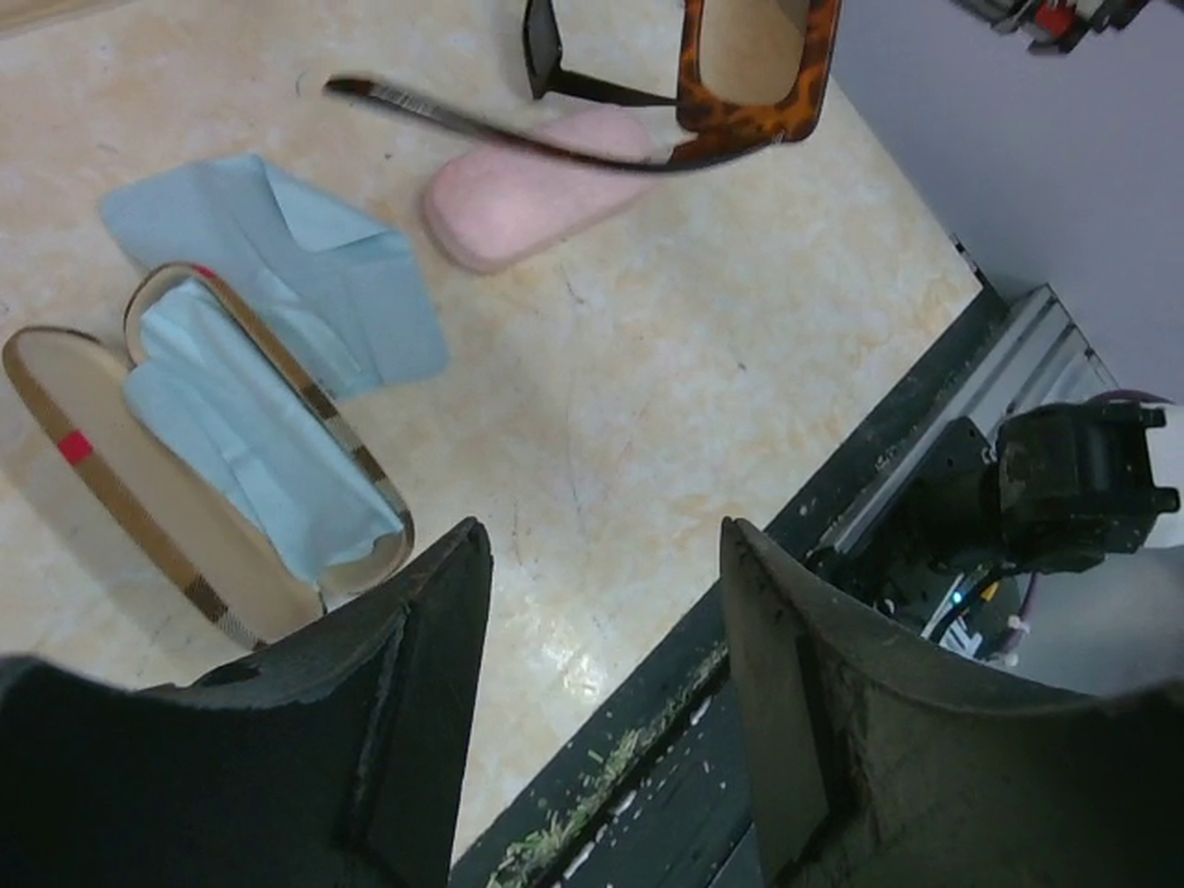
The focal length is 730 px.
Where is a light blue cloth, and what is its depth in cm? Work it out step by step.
Position in the image: (330, 278)
Edge pixels: (161, 174), (443, 367)
Size in the image = √((443 − 161)² + (367 − 174)²) = 342 px
Actual size ≈ 16.1 cm
Distance from the camera = focal length × actual size / size in the image = 730 × 16.1 / 342 = 34.4 cm
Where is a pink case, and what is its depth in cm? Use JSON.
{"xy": [500, 204], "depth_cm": 38.4}
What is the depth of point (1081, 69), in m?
0.55
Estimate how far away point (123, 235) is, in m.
0.33
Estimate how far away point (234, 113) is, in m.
0.37
